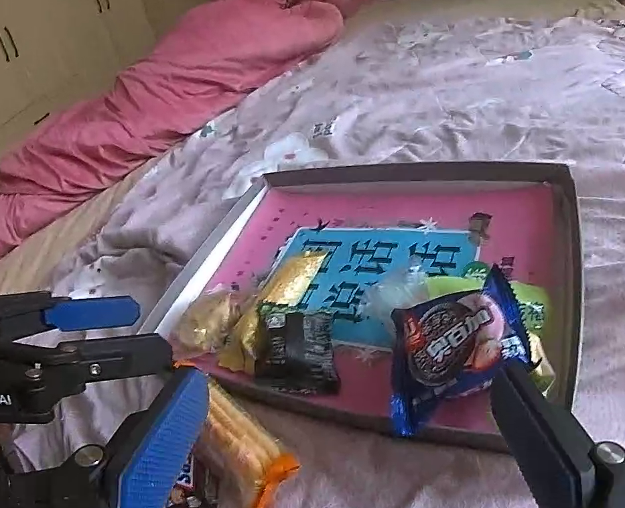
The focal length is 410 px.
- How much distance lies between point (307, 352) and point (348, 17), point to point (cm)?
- 150 centimeters
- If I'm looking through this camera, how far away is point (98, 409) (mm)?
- 279 millimeters
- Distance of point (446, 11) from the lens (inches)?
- 46 inches
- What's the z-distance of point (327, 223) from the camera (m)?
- 0.37 meters
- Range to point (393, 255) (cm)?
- 31 centimeters
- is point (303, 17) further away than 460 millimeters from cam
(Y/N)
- Y
